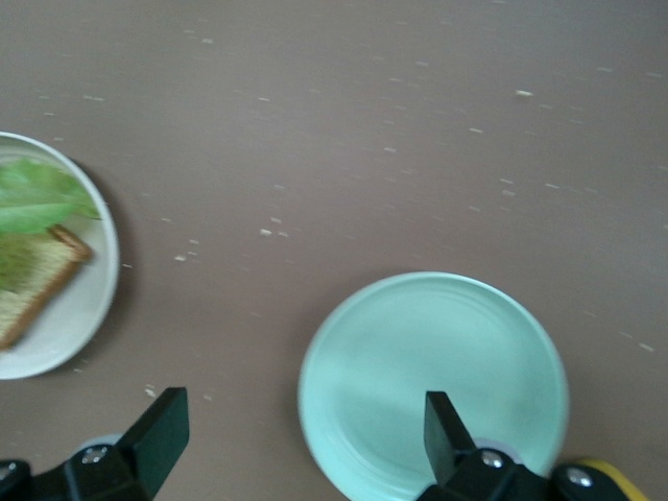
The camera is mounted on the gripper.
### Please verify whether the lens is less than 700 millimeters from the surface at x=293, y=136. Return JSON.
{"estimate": true}

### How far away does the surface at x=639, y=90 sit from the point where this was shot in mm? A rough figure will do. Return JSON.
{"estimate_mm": 308}

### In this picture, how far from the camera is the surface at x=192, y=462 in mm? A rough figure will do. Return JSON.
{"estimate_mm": 346}

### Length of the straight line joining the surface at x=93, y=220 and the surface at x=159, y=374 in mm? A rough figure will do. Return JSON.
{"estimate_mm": 141}

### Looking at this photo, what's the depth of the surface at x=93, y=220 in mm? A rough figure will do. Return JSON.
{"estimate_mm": 334}

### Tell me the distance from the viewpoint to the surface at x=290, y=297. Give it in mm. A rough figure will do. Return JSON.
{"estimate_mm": 333}

